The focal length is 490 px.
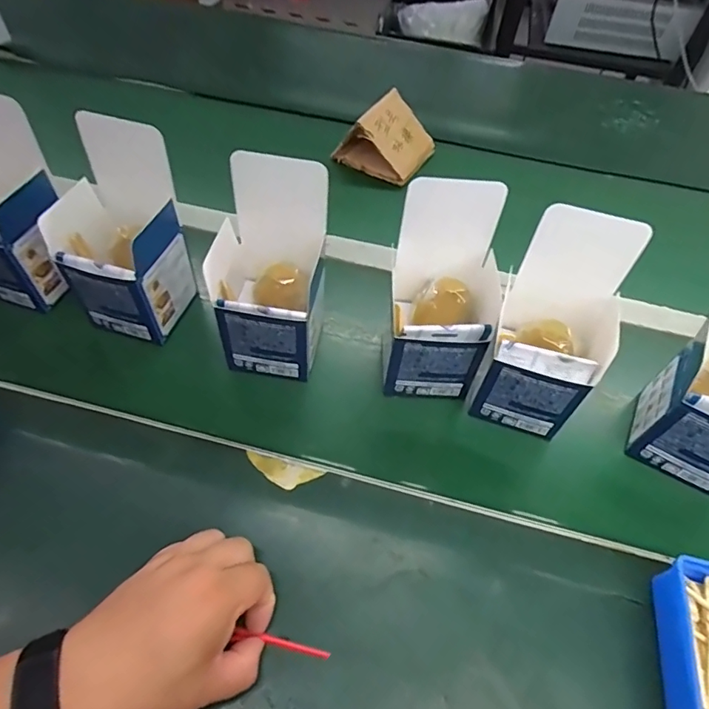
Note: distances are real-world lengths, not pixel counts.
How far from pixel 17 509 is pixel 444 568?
0.39 m

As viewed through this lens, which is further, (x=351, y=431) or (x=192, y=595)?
(x=351, y=431)

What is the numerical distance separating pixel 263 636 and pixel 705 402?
371mm

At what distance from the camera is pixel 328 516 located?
16.11 inches

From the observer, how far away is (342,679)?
0.34m

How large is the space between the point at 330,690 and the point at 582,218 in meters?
0.39

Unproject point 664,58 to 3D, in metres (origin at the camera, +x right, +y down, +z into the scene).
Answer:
(1.104, -1.054, 1.748)

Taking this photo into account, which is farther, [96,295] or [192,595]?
[96,295]

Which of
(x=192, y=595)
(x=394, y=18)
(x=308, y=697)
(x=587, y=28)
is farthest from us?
(x=394, y=18)

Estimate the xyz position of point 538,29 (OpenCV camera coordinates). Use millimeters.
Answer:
(754, -1333, 2015)

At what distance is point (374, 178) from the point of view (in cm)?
68.7

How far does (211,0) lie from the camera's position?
85.75 inches

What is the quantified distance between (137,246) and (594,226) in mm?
368

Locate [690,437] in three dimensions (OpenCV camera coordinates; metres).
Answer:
(0.277, 0.069, 0.406)

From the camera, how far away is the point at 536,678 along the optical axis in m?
0.34

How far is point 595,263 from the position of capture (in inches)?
15.86

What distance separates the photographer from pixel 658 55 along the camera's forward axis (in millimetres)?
1740

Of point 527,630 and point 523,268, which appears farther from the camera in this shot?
point 523,268

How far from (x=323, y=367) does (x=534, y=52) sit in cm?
210.1

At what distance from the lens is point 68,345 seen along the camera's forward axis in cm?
57.2

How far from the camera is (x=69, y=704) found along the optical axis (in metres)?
0.26

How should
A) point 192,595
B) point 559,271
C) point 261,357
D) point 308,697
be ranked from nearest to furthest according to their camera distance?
point 192,595 → point 308,697 → point 559,271 → point 261,357

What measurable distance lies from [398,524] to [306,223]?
0.26m
